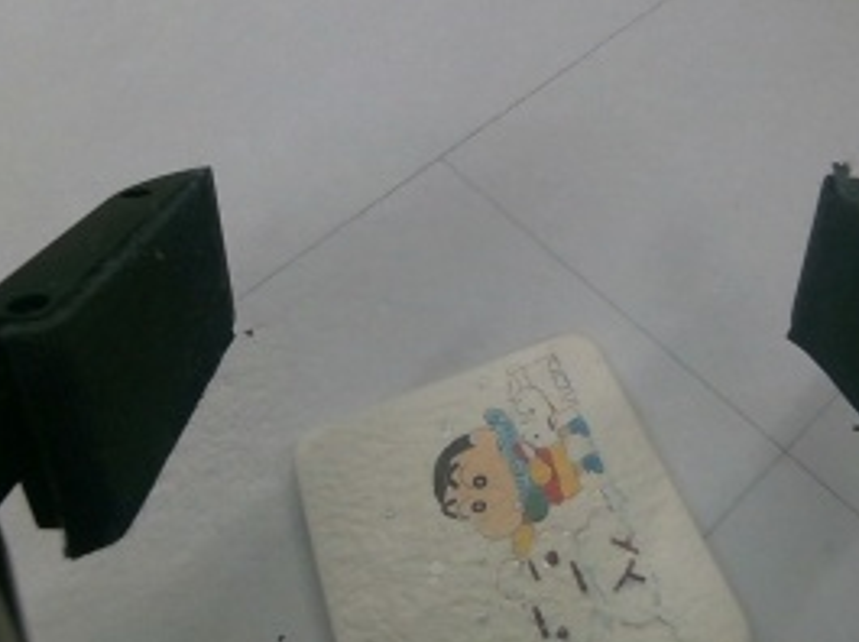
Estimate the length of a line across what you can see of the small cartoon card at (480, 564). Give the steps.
True span: about 5.8 cm
Edges: (330, 622), (672, 490)
Apparent span = sqrt((672 - 330)^2 + (622 - 490)^2) = 367 px
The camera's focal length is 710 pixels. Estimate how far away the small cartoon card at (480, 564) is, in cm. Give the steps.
Distance from the camera = focal length * true span / apparent span = 710 * 5.8 / 367 = 11.2 cm
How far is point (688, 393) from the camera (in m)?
0.128
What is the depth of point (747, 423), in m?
0.125
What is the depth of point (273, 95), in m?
0.179
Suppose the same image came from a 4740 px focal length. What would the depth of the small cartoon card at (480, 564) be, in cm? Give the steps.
Distance from the camera = focal length * true span / apparent span = 4740 * 5.8 / 367 = 74.9 cm
